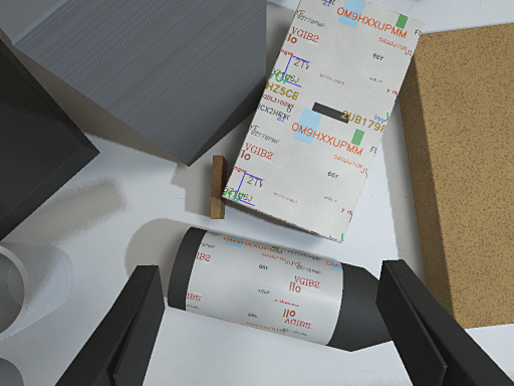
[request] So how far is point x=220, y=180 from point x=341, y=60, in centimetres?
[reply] 13.8
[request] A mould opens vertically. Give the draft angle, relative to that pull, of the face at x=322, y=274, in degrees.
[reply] 46
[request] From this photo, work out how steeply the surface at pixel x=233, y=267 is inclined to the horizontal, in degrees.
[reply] 23
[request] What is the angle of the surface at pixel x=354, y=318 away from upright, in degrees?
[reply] 88
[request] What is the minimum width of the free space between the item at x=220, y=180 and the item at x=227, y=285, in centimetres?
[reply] 1.0
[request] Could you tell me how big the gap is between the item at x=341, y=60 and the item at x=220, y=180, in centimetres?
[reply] 0.5
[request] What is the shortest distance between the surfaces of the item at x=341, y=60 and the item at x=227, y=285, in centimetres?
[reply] 1.6
